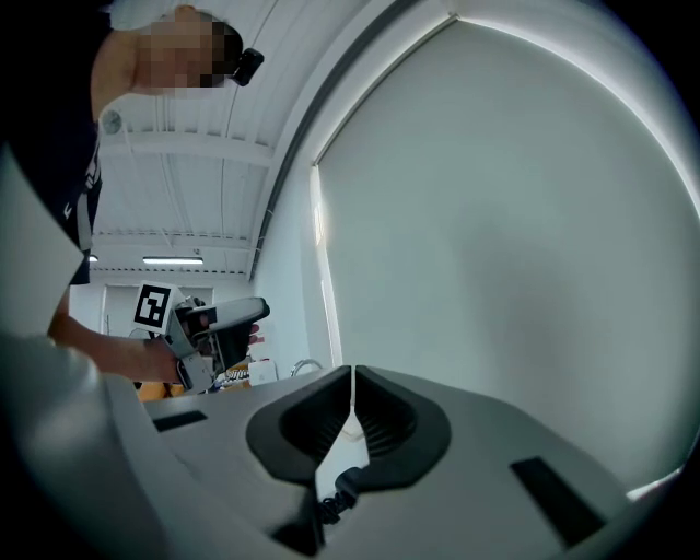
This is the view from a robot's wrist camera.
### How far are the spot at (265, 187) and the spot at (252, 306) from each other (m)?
~2.003 m

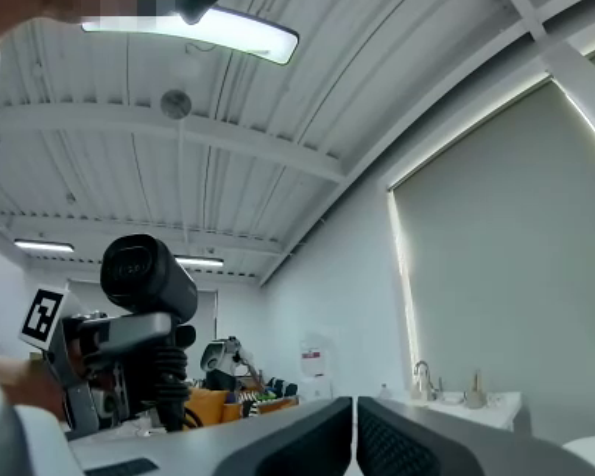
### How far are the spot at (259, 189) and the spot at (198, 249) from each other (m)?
~1.981 m

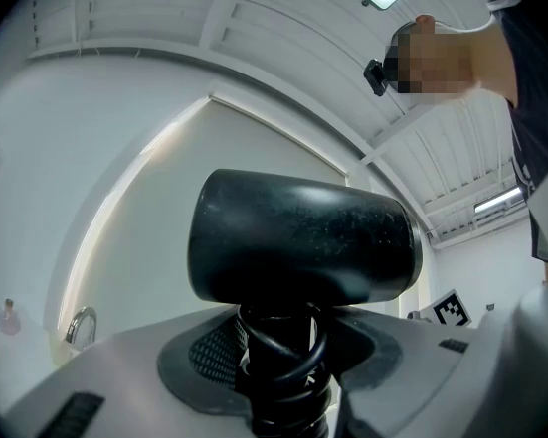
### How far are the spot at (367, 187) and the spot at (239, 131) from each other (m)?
~1.410 m

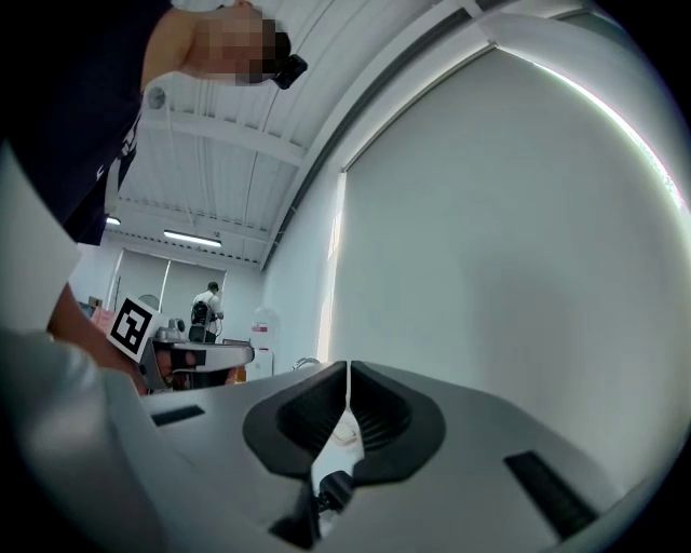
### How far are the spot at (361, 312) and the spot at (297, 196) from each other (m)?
~1.868 m

